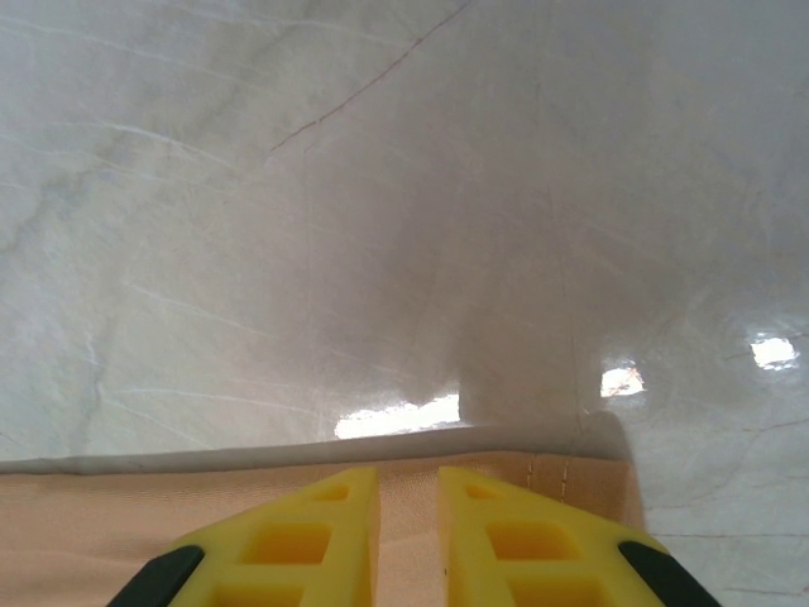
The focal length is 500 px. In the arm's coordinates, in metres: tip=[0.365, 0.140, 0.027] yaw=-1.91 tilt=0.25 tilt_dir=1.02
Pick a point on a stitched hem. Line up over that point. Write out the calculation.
Stitched hem: pixel (152, 505)
Spot straight below the gripper: (422, 442)
Gap right in the picture ≈ -0.073 m
Gap up in the picture ≈ -0.031 m
Picture right, in the arm's axes = (cos(yaw), sin(yaw)) = (cos(-1.91), sin(-1.91)) = (-0.333, -0.943)
Picture up, in the arm's axes = (-sin(yaw), cos(yaw)) = (0.943, -0.333)
Move = gap right · picture right + gap up · picture up = -0.073 · (-0.333, -0.943) + (-0.031) · (0.943, -0.333) = (-0.005, 0.079) m
New position = tip + move = (0.365, 0.140) + (-0.005, 0.079) = (0.360, 0.219) m
Distance to move = √((-0.005)² + 0.079²) = 0.079 m
Lined up already (within 0.02 m)? 0.079 ≥ 0.02, so no
